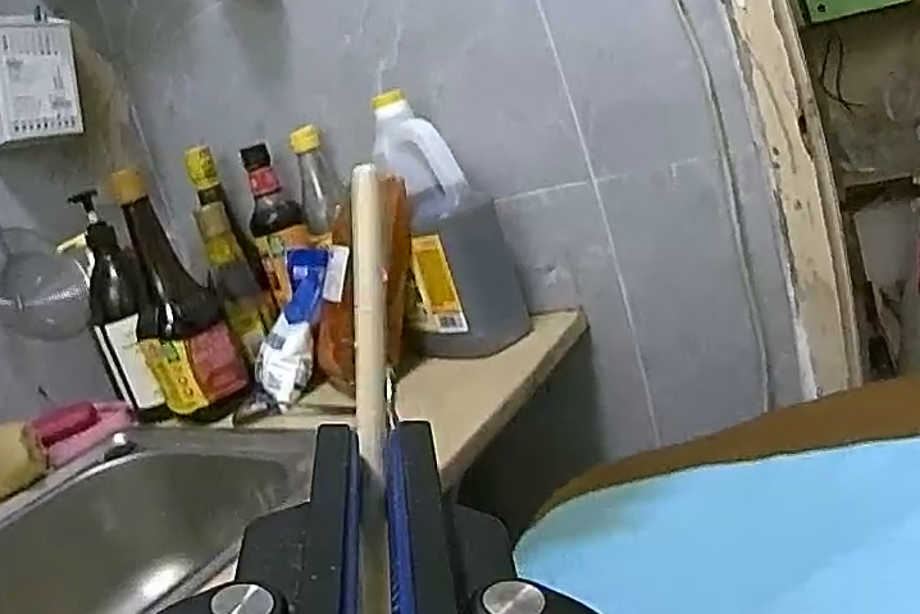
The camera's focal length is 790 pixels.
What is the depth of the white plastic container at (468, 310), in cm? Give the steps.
Physical span ≈ 24.8 cm
Edge pixels: (403, 95), (480, 355)
Span in pixels = √((480 - 403)² + (355 - 95)²) = 271 px
Depth = focal length × physical span / span in pixels = 790 × 24.8 / 271 = 72.3 cm
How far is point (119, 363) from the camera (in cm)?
82.1
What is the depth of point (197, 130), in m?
0.95
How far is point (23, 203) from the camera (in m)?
0.88
